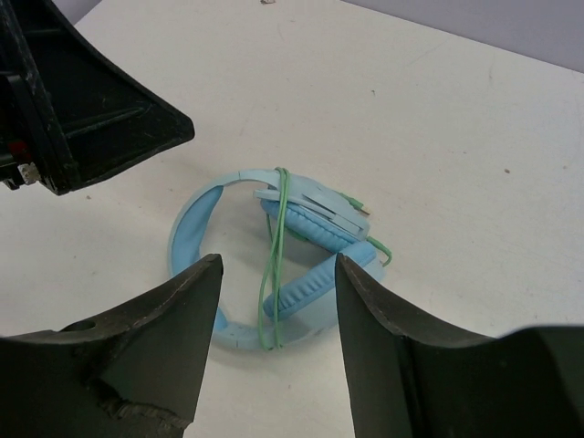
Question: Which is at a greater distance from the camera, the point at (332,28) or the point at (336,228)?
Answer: the point at (332,28)

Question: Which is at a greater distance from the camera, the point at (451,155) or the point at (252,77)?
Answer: the point at (252,77)

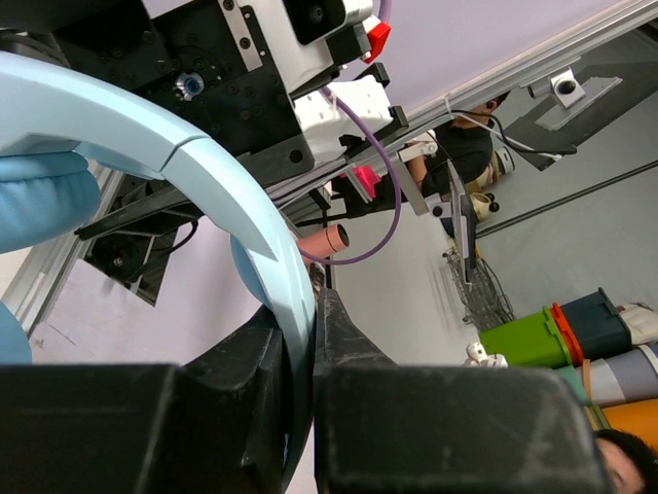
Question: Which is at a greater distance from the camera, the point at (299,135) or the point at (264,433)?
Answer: the point at (299,135)

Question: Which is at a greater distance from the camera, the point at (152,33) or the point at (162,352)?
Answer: the point at (162,352)

